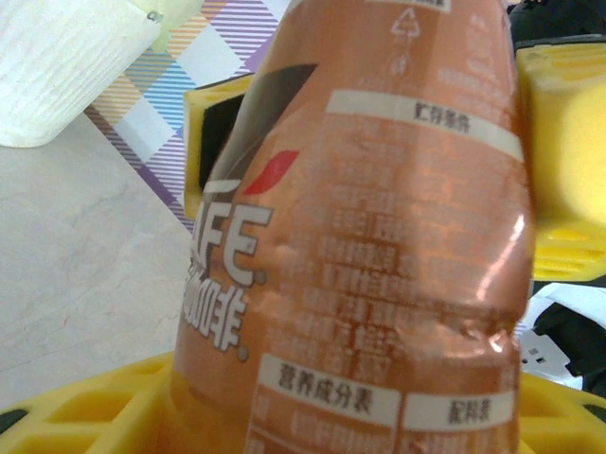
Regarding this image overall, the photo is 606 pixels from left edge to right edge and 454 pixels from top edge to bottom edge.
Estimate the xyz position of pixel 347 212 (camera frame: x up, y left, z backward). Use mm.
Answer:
(2, -7, -49)

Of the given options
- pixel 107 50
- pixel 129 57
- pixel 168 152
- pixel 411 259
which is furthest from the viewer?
pixel 168 152

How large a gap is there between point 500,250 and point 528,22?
0.177 meters

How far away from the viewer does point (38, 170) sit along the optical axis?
445 millimetres

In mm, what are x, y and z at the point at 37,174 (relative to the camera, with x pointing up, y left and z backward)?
(64, 310, -439)

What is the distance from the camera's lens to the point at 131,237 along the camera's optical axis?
504 mm

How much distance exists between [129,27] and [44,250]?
24.4 cm

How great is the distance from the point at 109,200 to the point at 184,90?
0.846 feet

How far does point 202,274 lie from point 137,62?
72.3 centimetres

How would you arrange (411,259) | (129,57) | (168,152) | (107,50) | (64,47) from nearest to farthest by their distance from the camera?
(411,259) → (64,47) → (107,50) → (129,57) → (168,152)

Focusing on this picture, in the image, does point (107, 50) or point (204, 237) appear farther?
point (107, 50)

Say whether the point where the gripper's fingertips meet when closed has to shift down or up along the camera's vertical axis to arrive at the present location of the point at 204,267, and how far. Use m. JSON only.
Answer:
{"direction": "up", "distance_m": 0.029}

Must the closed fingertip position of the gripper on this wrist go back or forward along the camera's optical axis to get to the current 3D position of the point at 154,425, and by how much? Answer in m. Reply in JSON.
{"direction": "back", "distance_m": 0.033}

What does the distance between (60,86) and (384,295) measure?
0.466m

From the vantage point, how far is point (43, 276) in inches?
14.11

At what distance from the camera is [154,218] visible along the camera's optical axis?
583mm

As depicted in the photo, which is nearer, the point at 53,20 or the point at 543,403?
the point at 543,403

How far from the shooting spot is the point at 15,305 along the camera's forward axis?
1.046 feet

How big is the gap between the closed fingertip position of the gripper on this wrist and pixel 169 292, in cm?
44.0

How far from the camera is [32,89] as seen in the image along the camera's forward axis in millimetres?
381

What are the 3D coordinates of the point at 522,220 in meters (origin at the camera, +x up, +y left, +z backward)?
(0.001, -0.033, -0.054)

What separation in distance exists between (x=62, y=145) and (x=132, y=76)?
0.221 metres

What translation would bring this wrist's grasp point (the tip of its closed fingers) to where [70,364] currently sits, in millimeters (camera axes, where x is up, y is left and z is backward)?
(-85, 201, -231)

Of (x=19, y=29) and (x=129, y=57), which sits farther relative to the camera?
(x=129, y=57)

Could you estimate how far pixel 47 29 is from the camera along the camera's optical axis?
0.341 metres

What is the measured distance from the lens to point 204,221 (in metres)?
0.062

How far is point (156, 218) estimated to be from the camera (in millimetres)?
588
